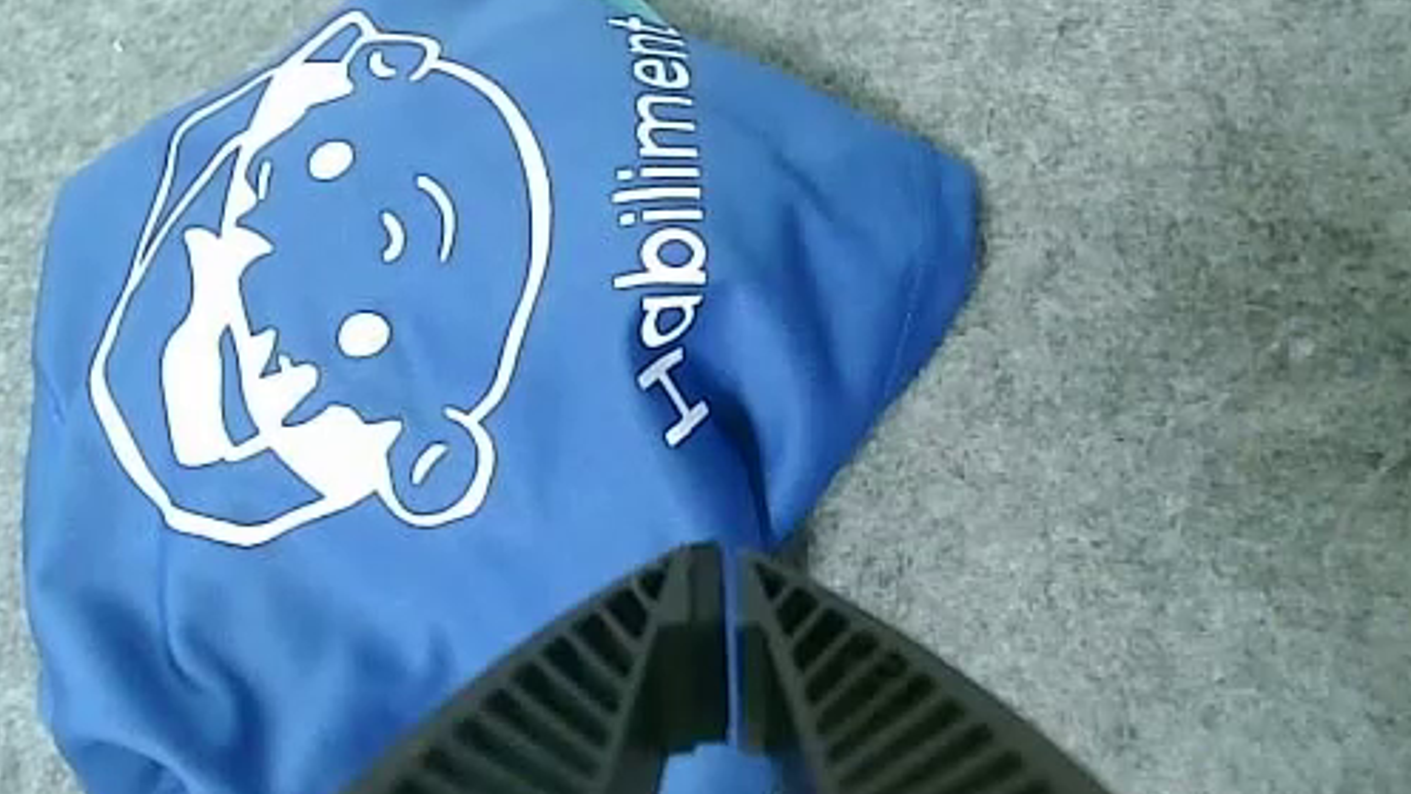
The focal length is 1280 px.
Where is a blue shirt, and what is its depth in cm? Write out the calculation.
Location: (465, 388)
Opposite edges: (28, 605), (827, 100)
Apparent span = √((827 - 28)² + (605 - 100)²) = 945 px
True span ≈ 22.3 cm
Distance from the camera = focal length · true span / apparent span = 1280 · 22.3 / 945 = 30.2 cm
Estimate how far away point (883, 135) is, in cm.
31.5
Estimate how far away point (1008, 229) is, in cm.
32.6
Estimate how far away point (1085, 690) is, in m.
0.297
